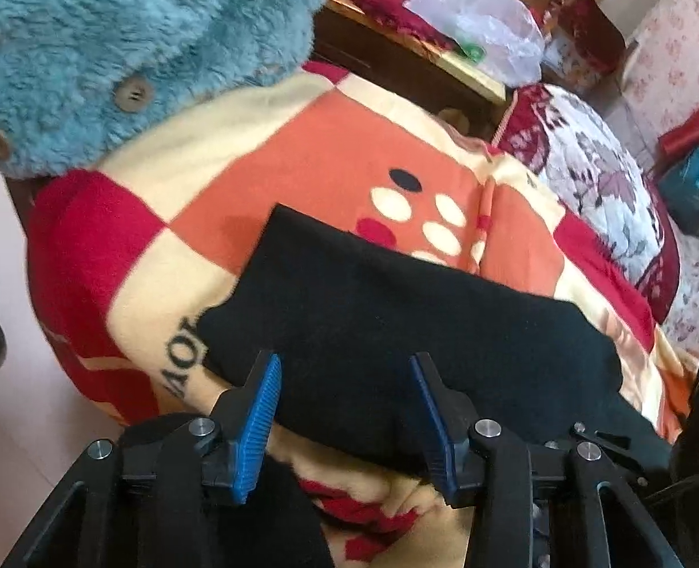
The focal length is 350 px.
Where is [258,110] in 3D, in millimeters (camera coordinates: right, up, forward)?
(-76, 146, 264)

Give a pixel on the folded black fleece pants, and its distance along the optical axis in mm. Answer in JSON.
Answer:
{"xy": [403, 329], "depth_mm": 180}

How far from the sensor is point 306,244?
19.2 cm

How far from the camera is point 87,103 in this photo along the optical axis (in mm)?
148

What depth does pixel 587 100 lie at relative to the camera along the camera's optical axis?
114.4cm

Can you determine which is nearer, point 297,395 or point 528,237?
point 297,395

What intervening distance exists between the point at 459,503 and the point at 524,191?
0.38m

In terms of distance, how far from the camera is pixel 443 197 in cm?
31.0

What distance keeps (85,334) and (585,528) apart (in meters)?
0.24

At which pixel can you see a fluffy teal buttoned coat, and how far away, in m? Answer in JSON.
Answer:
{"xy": [119, 18], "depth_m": 0.116}

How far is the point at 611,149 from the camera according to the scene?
0.54m

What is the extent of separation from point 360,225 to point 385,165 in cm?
8.3

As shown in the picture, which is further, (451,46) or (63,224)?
(451,46)

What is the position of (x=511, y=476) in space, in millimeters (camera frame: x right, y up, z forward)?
(34, -41, 61)

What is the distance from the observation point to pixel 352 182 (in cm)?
27.0

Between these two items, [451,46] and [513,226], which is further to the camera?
[451,46]

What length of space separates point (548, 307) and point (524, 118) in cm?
45.1

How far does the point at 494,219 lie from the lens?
0.31 meters

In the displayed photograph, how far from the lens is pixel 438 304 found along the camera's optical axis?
0.19m
